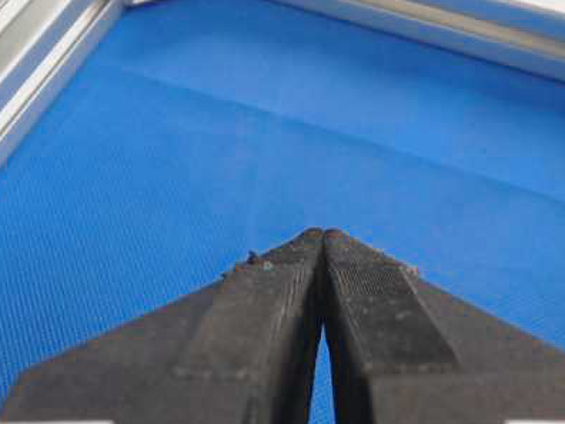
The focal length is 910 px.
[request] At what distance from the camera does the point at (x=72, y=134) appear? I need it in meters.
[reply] 0.305 m
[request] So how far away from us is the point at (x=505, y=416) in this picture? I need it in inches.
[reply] 2.8 in
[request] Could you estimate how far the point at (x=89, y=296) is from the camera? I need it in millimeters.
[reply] 265 mm
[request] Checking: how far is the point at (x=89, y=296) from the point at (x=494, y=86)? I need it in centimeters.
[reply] 16.2 cm
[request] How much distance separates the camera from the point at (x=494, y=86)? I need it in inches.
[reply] 12.8 in
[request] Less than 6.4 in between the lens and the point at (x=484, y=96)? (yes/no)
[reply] no
